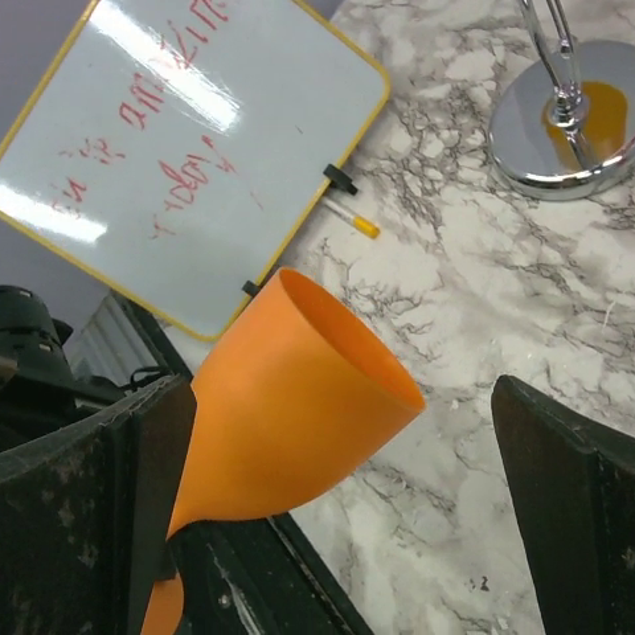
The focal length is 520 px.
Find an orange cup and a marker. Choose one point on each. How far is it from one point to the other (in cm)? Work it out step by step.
Orange cup: at (300, 393), depth ≈ 17.9 cm
Marker: at (343, 212), depth ≈ 55.4 cm
Difference across the image ≈ 14.1 cm
Depth difference = 55.4 − 17.9 = 37.5 cm
Straight-line distance = √(difference across the image² + depth difference²) = √(14.1² + 37.5²) = 40.1 cm
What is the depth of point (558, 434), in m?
0.10
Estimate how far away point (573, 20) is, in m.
0.49
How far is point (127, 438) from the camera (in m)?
0.11
